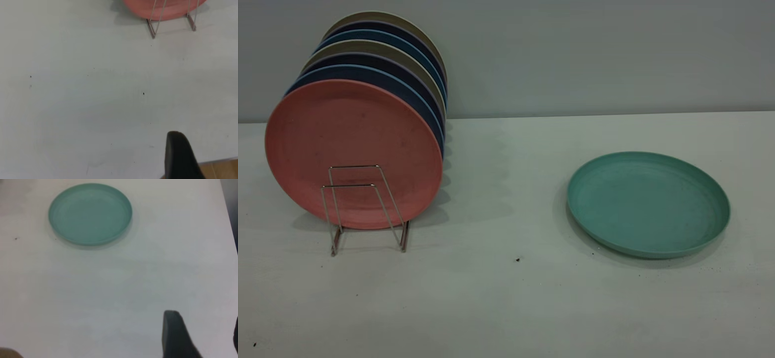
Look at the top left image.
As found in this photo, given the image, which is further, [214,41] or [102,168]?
[214,41]

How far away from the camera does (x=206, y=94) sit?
1.554 ft

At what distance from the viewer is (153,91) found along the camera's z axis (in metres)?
0.479

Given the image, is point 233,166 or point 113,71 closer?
point 233,166

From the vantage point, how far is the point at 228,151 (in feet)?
1.411

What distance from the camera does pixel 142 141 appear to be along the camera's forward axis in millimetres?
439

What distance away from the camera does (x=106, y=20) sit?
55.3cm

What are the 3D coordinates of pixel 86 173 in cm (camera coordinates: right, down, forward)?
(-5.2, 13.5, 41.9)

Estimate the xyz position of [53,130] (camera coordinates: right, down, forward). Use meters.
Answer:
(-0.113, 0.072, 0.451)

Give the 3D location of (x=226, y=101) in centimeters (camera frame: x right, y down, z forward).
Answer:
(19.0, 2.0, 46.8)

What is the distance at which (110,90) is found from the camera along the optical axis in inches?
18.96

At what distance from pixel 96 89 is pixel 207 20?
0.893 feet

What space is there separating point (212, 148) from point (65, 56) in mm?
316

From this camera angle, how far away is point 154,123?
1.484ft

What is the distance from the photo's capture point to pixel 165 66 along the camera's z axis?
0.501 m

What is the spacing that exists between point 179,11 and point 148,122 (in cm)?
24.1

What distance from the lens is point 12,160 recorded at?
1.412 feet

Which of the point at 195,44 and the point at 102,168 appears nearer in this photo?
the point at 102,168

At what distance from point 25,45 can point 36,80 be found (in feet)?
0.289

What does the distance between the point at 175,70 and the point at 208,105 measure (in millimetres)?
87

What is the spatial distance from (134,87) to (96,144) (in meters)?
0.126
